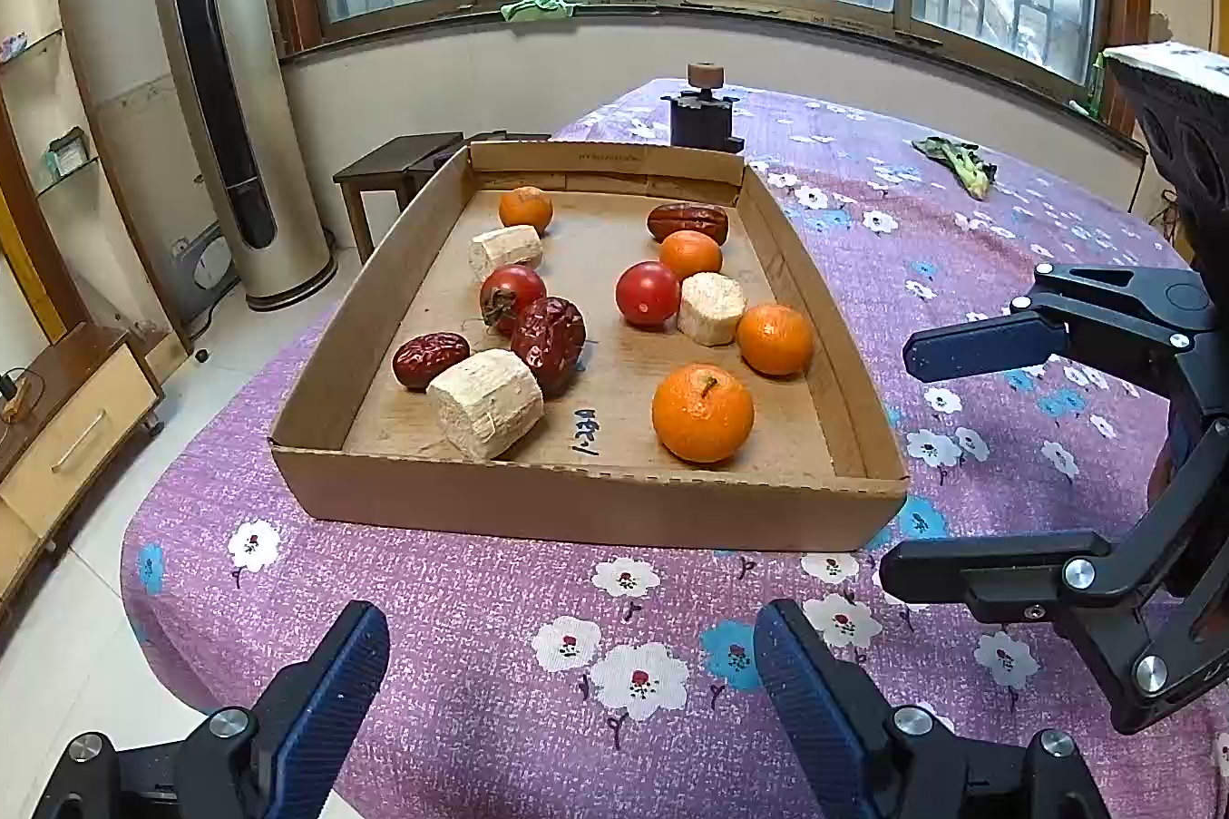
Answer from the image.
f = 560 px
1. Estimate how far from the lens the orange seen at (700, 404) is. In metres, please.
0.181
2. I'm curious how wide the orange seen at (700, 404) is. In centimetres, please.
3.4
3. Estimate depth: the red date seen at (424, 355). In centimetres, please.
21.6
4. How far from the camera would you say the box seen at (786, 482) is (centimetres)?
14.8
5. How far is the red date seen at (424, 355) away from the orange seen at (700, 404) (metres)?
0.110
